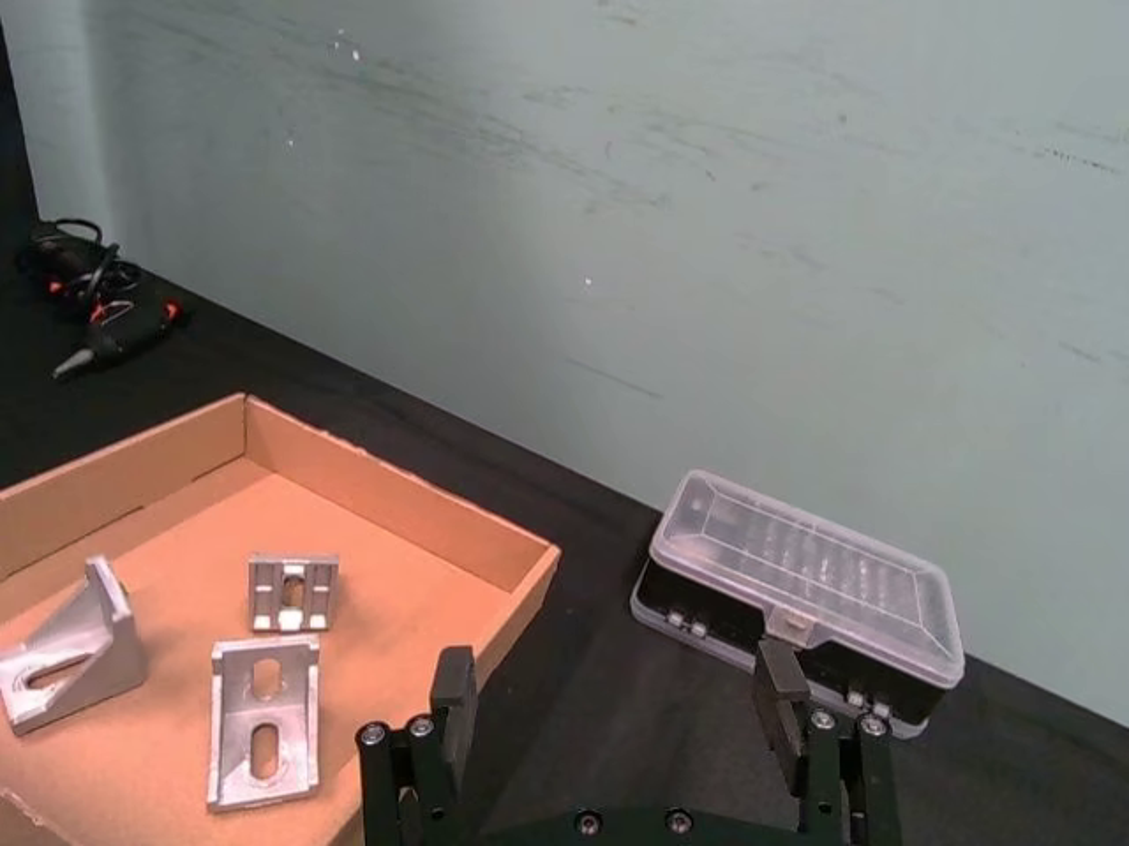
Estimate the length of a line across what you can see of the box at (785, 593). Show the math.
Actual size ~ 15.3 cm
Endpoints: (656, 537), (961, 670)
Apparent size = sqrt((961 - 656)**2 + (670 - 537)**2) = 333 px
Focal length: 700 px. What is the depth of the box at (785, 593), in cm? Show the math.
Distance from the camera = focal length * actual size / apparent size = 700 * 15.3 / 333 = 32.2 cm
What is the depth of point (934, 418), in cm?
62.0
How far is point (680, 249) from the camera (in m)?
0.663
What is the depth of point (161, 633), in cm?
28.7
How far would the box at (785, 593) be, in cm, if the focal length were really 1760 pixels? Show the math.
Distance from the camera = focal length * actual size / apparent size = 1760 * 15.3 / 333 = 80.9 cm
